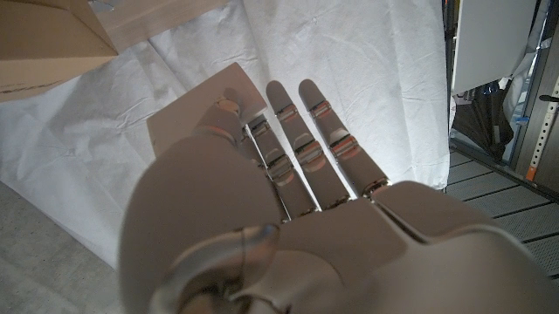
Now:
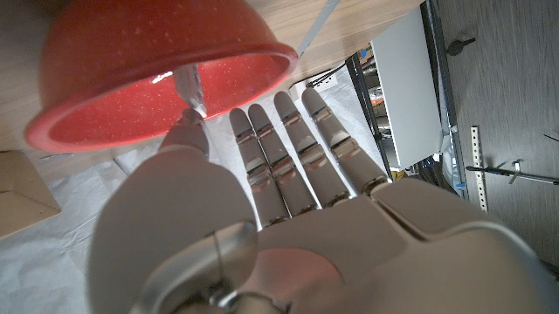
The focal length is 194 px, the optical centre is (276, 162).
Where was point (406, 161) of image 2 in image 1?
[462, 86]
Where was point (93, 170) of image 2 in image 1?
[131, 52]
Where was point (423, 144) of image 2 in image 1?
[492, 63]
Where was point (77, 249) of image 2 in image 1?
[130, 131]
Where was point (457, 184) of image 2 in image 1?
[516, 118]
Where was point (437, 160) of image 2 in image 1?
[502, 86]
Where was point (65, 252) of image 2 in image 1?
[121, 133]
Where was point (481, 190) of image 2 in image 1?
[547, 126]
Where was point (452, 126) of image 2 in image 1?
[545, 39]
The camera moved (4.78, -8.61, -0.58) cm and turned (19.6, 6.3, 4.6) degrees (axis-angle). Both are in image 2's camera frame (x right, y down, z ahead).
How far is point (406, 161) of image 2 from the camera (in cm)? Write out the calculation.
Match in image 1: (462, 86)
Lens distortion: small, but non-square pixels can throw off triangulation
Estimated depth: about 181.4 cm
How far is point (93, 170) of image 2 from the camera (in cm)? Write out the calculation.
Match in image 1: (131, 52)
Lens distortion: small, but non-square pixels can throw off triangulation
Estimated depth: about 61.4 cm
